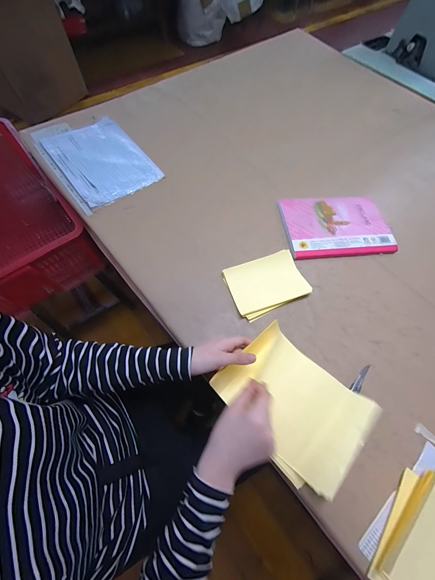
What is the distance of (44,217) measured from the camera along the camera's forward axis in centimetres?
83.1

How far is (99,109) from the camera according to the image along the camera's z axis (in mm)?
717

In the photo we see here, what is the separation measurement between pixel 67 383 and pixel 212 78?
1004mm

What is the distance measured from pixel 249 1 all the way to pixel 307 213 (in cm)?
237.4

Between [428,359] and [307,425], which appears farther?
[428,359]

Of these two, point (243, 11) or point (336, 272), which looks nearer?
point (336, 272)

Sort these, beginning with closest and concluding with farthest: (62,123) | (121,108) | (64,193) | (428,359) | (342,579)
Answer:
(428,359) < (64,193) < (62,123) < (121,108) < (342,579)

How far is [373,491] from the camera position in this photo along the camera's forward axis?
0.374 meters

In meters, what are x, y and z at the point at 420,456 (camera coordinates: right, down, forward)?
(0.332, 0.273, 0.397)

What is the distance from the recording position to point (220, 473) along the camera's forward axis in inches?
12.20

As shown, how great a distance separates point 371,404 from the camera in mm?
379

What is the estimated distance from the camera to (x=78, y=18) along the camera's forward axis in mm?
1514

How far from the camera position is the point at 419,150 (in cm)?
72.3

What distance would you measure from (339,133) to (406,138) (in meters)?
0.222

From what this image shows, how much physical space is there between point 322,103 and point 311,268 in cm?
54.0

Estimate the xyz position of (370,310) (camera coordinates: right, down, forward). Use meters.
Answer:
(0.321, 0.044, 0.511)

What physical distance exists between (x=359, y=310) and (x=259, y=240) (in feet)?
0.869

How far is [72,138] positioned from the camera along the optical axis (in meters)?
0.664

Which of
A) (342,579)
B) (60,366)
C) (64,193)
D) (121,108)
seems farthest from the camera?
(342,579)

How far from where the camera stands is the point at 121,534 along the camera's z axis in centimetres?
38.3

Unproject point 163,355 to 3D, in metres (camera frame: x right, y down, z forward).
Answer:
(-0.086, 0.104, 0.386)

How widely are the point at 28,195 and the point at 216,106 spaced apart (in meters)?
0.736

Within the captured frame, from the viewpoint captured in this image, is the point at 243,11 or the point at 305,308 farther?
the point at 243,11
